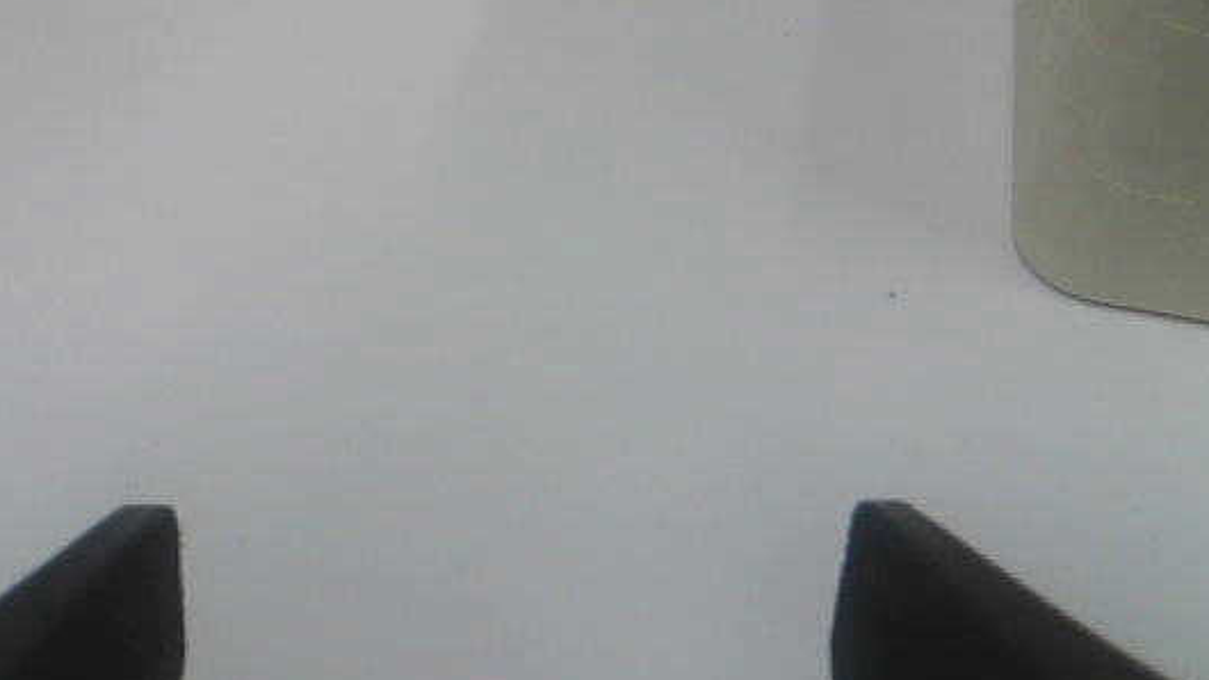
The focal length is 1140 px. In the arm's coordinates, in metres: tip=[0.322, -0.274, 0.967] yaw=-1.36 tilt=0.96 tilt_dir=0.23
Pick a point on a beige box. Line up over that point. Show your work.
Beige box: pixel (1123, 81)
Going straight down, the gripper lands: below the picture
Offset right in the picture: about 0.199 m
Offset up in the picture: about 0.222 m
Picture right, in the arm's axes = (cos(yaw), sin(yaw)) = (cos(-1.36), sin(-1.36)) = (0.209, -0.978)
Picture up, in the arm's axes = (-sin(yaw), cos(yaw)) = (0.978, 0.209)
Move = offset right * picture right + offset up * picture up = 0.199 * (0.209, -0.978) + 0.222 * (0.978, 0.209) = (0.259, -0.148) m
New position = tip + move = (0.322, -0.274) + (0.259, -0.148) = (0.581, -0.422) m
Length of the move = sqrt(0.259^2 + (-0.148)^2) = 0.298 m
Lined up before the move (within 0.02 m)? 0.298 >= 0.02, so no
